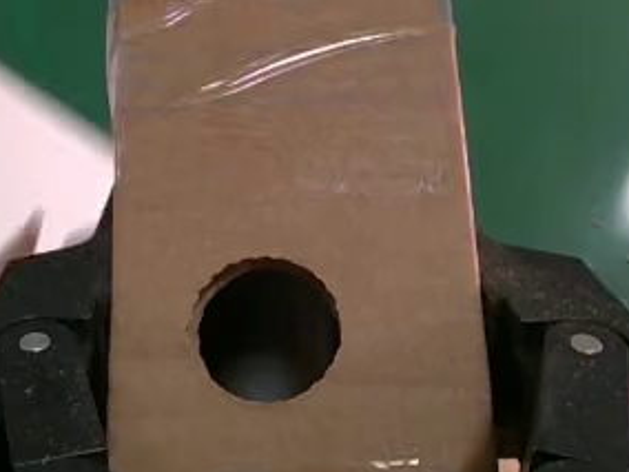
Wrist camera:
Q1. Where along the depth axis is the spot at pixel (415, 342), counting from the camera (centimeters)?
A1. Around 12.7 cm

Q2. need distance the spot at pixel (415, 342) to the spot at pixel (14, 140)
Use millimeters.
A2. Around 573 mm

